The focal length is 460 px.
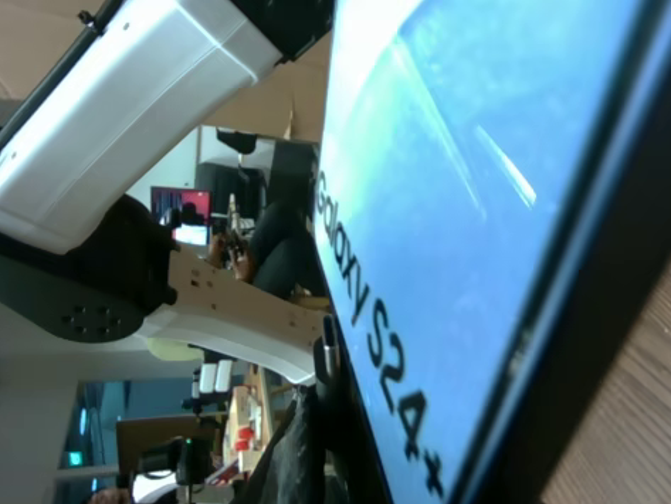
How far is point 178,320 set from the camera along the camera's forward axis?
0.334m

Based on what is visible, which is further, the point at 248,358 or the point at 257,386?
the point at 257,386

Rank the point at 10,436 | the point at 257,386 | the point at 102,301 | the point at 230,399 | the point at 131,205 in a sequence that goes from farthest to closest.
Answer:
the point at 10,436 > the point at 230,399 > the point at 257,386 > the point at 131,205 > the point at 102,301

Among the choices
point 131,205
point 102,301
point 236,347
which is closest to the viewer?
point 102,301

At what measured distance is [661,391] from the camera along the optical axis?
29.0cm

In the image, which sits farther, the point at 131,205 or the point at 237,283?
the point at 237,283

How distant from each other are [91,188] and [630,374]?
1.194 ft

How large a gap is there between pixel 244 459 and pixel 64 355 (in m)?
2.852

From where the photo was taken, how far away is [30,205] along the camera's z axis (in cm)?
25.4

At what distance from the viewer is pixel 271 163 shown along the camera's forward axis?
11.771ft

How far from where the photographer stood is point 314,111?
904 millimetres

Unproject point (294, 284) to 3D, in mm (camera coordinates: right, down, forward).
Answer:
(-147, 118, 1671)

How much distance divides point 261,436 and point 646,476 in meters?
1.464

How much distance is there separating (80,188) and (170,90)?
83mm

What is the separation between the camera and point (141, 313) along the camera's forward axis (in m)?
0.310

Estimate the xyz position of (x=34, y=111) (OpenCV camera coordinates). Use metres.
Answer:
(-0.154, -0.072, 0.238)

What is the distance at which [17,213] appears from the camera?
255 mm

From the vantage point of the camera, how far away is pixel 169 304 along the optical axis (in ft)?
1.068

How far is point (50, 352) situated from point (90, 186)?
4.193 meters

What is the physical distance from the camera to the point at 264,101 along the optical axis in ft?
2.826

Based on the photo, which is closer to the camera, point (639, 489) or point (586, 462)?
point (639, 489)

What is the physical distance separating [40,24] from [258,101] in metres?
0.346

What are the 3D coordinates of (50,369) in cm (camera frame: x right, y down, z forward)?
(-230.5, 95.3, 375.7)
